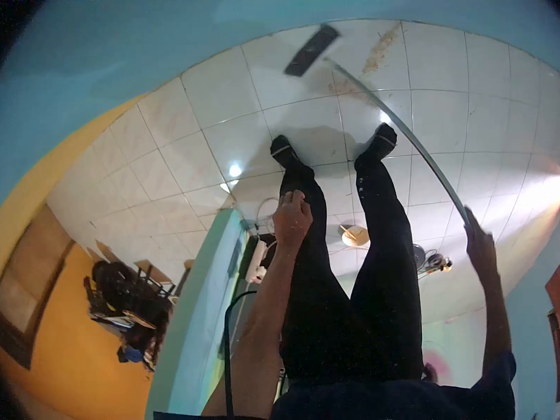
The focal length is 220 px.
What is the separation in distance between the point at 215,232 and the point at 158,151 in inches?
20.90

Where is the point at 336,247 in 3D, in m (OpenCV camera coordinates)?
(0.306, 0.204, 1.135)

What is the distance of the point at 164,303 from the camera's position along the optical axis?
2.06 metres

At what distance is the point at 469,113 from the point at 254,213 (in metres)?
1.21

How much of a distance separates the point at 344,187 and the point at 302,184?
260 mm

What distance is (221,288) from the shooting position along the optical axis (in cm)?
92.2

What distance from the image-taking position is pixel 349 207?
1040 millimetres

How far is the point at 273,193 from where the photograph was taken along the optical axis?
3.487 feet

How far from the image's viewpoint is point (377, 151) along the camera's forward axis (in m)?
0.81

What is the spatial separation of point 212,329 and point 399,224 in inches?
31.83

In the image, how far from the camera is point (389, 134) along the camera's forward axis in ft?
2.48

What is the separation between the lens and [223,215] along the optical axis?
113.0cm

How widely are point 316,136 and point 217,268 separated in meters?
0.72

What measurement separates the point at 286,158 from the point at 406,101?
0.56 m

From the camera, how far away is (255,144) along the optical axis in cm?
91.5

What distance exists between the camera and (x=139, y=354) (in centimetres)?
172.3

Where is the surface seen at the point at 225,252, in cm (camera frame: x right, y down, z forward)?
(-26.7, 20.7, 102.5)

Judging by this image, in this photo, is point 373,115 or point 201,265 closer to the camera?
point 373,115

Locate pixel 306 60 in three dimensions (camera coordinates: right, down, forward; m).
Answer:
(0.081, -0.527, 0.622)
